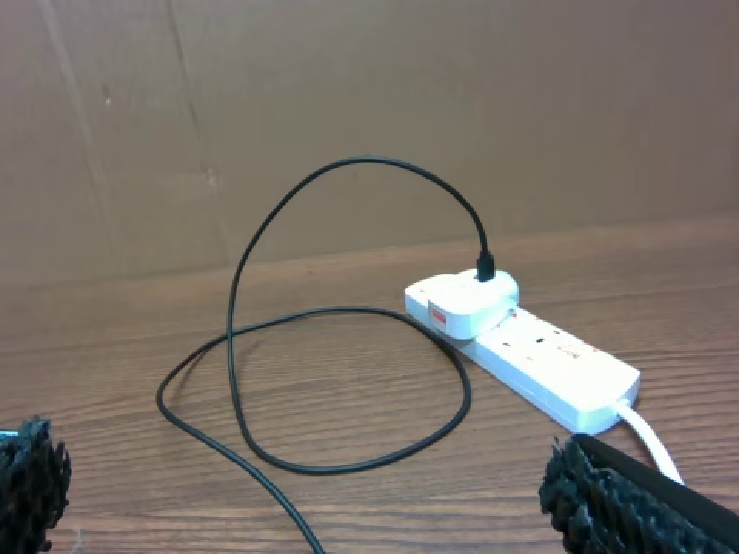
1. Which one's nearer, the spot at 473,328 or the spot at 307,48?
the spot at 473,328
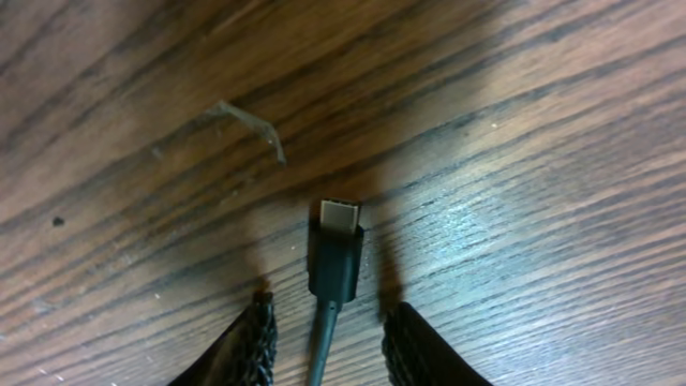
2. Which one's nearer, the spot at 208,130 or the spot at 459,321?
the spot at 208,130
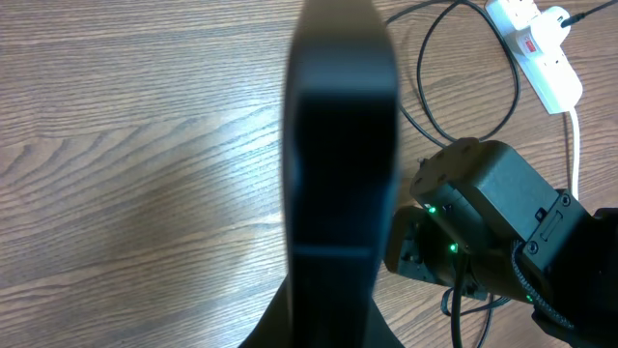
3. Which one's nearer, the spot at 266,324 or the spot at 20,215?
the spot at 266,324
